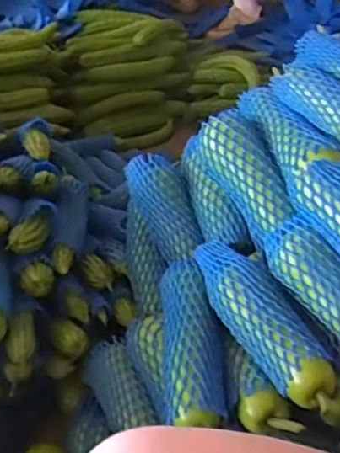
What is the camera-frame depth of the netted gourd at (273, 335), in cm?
71.3
